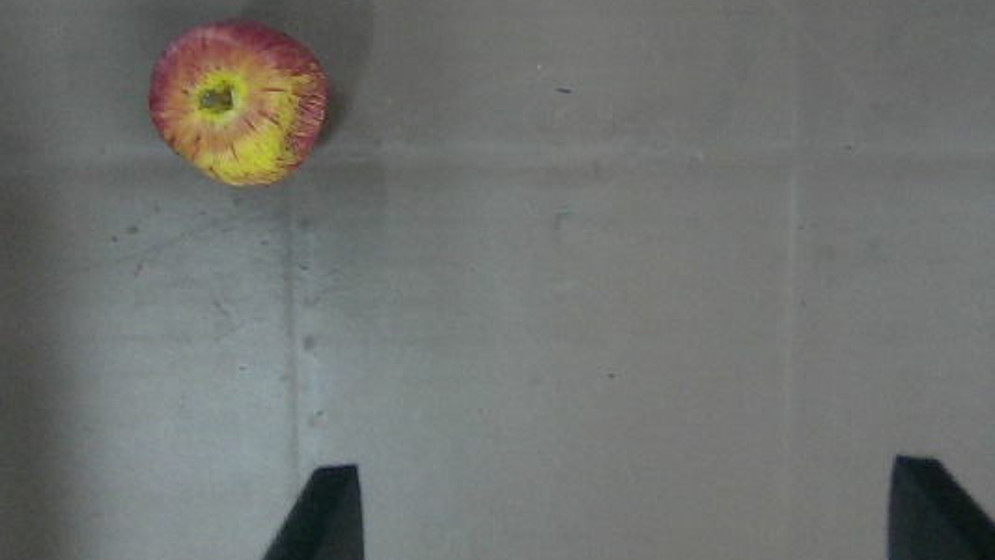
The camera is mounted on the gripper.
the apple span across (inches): 3
